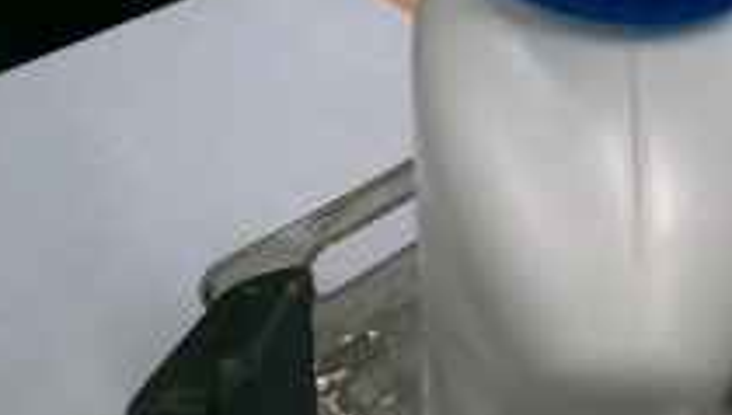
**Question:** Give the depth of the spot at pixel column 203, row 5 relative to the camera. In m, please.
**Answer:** 0.47 m

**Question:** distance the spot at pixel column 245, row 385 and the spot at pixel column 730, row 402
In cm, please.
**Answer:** 25 cm

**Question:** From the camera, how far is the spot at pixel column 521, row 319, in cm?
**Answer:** 8 cm

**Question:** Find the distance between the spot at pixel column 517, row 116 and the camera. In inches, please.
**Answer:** 3 in

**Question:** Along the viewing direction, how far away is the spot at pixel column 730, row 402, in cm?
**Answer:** 26 cm

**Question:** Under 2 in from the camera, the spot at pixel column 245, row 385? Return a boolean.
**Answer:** False

